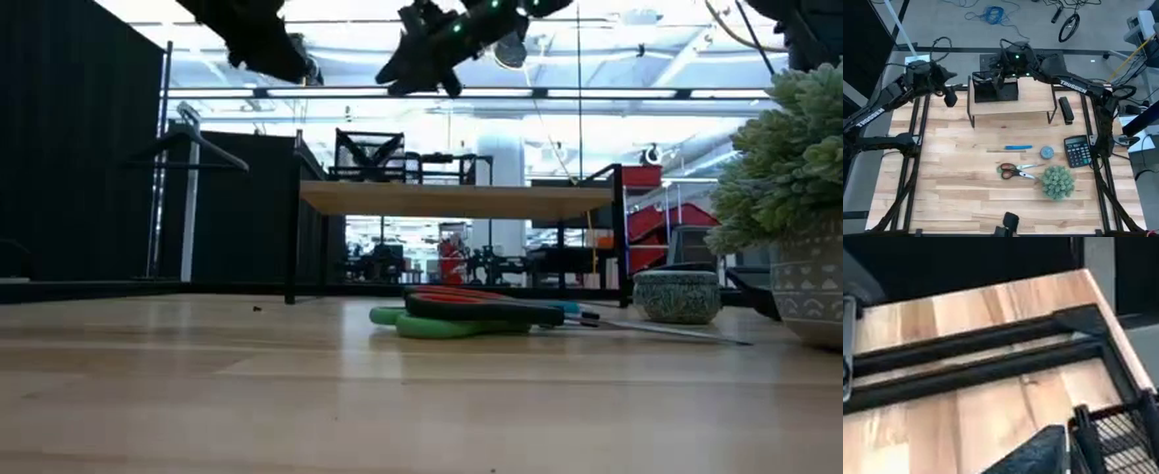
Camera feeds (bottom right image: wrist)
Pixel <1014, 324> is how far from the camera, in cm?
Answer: 61.8
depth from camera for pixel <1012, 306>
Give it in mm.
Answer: 672
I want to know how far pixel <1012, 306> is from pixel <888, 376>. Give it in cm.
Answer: 18.6
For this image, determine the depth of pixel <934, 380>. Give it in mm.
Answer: 572
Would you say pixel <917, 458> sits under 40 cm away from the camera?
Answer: no
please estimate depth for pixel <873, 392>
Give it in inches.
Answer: 22.5
